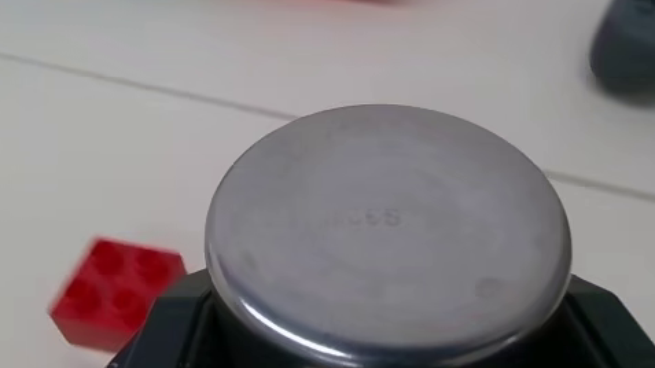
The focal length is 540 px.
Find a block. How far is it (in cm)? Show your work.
Pixel: (99, 309)
Edges: (69, 342), (148, 247)
Size in pixels = √((148 − 69)² + (342 − 247)²) = 124 px
True size ≈ 3.7 cm
Distance from the camera = focal length × true size / size in pixels = 540 × 3.7 / 124 = 16.1 cm
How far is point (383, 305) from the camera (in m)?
0.063
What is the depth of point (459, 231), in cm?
7.1
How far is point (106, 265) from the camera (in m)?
0.162
